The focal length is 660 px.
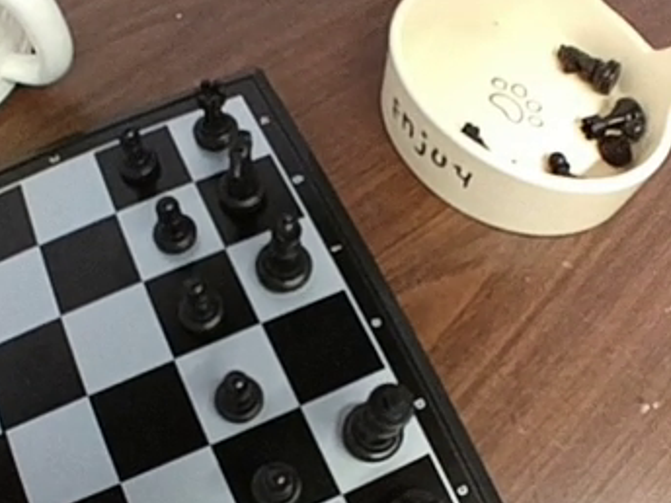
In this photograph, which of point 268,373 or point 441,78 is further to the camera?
point 441,78

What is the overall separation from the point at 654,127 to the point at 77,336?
0.810ft

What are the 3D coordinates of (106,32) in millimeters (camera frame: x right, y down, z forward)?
(-111, -112, 302)

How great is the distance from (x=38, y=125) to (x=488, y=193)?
7.72 inches

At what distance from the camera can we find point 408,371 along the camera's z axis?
0.709 ft

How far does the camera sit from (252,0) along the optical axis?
31.8cm

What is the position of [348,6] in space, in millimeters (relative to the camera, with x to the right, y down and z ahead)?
(8, -125, 320)

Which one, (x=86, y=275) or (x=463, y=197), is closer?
(x=86, y=275)

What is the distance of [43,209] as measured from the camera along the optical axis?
0.234 m

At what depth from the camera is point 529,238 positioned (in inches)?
10.41

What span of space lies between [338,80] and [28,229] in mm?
150

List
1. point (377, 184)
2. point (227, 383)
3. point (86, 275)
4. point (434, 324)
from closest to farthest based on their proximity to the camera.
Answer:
point (227, 383) < point (86, 275) < point (434, 324) < point (377, 184)

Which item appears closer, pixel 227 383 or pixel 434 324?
pixel 227 383

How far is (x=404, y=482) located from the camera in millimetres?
198

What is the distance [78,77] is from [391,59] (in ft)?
0.477

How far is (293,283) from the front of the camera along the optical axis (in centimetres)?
22.2

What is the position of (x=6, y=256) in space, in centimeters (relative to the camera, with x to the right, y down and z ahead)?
(-12.2, -0.1, 22.4)

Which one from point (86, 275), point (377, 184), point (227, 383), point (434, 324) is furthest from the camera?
point (377, 184)

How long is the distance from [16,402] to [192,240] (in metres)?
0.084

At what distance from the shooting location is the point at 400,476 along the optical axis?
7.84 inches

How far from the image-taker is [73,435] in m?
0.195

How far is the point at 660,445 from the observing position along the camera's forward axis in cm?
22.8
